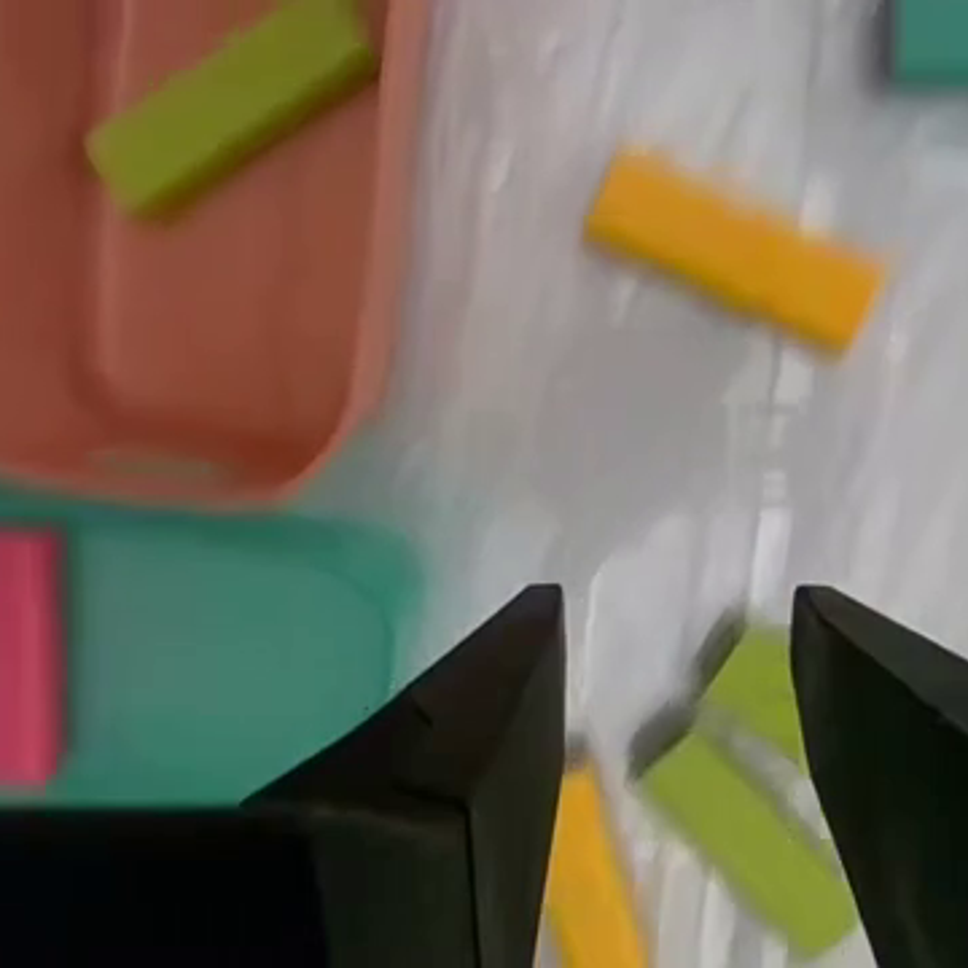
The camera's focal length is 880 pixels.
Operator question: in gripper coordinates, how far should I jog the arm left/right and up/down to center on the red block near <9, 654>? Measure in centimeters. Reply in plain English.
The in-plane displacement from the gripper axis to the red block near <9, 654> amounts to 17.5 centimeters to the left and 7.7 centimeters down.
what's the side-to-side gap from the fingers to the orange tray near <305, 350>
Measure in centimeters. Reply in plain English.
Relative to the jaws, the side-to-side position of the orange tray near <305, 350> is 9.0 centimeters to the left.
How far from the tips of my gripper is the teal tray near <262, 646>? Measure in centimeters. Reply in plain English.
Distance from the claw tips to the teal tray near <262, 646> is estimated at 18.9 centimeters.
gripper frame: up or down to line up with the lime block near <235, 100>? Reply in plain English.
To aim directly at the lime block near <235, 100>, the end effector must shift, in its own frame, up.
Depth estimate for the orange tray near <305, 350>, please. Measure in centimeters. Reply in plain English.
The orange tray near <305, 350> is at a depth of 24.9 centimeters.
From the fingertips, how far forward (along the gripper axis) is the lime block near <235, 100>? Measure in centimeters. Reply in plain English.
The gripper's remaining advance to be level with the lime block near <235, 100> is 14.8 centimeters.
